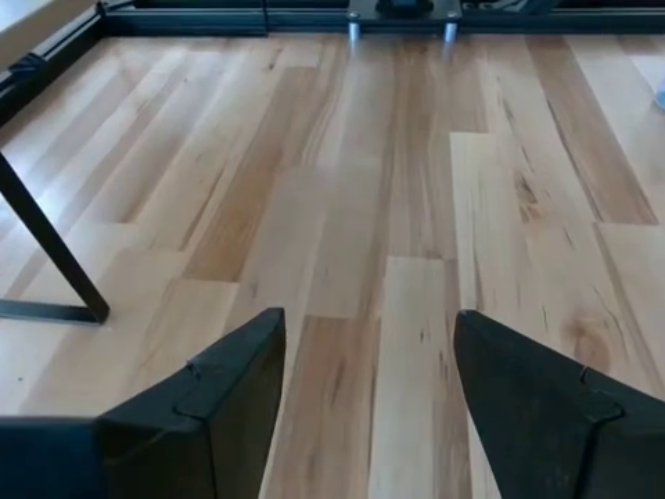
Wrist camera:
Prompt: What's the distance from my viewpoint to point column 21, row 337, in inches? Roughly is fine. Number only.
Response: 10

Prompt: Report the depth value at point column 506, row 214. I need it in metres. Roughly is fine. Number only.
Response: 0.30

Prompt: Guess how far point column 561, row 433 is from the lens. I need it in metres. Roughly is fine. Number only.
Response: 0.07

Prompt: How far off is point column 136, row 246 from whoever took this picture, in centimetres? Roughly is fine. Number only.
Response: 30

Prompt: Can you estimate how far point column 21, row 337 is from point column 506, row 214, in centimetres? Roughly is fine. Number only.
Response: 31

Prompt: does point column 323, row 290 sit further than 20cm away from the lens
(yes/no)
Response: yes

